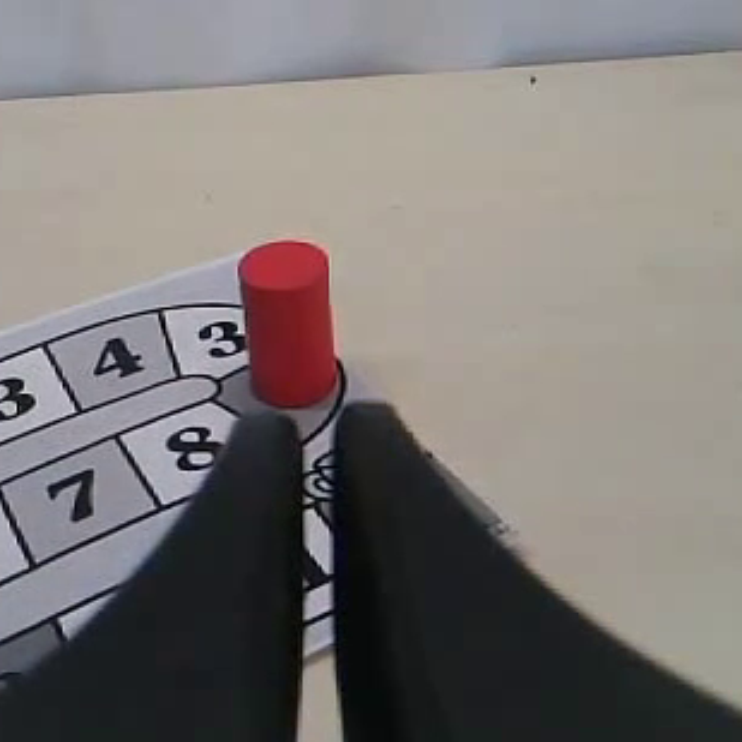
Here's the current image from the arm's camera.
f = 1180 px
Operator: The plain red disc at x=284, y=277 — how long is it?
Robot: 6.2 centimetres.
